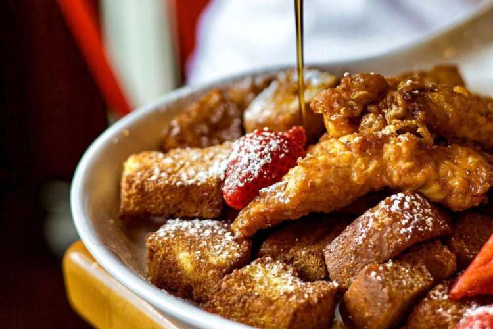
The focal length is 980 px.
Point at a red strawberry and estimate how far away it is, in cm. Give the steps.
Location: (260, 162)
Endpoints: (223, 195), (302, 127)
Size in pixels = √((302 − 223)² + (195 − 127)²) = 104 px
Real size ≈ 4.1 cm
Depth = focal length × real size / size in pixels = 980 × 4.1 / 104 = 38.6 cm
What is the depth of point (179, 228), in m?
0.386
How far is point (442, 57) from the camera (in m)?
0.550
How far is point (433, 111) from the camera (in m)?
0.374
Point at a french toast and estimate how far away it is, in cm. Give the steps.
Location: (384, 234)
Endpoints: (327, 264), (435, 206)
Size in pixels = √((435 − 327)² + (264 − 206)²) = 123 px
Real size ≈ 4.3 cm
Depth = focal length × real size / size in pixels = 980 × 4.3 / 123 = 34.3 cm
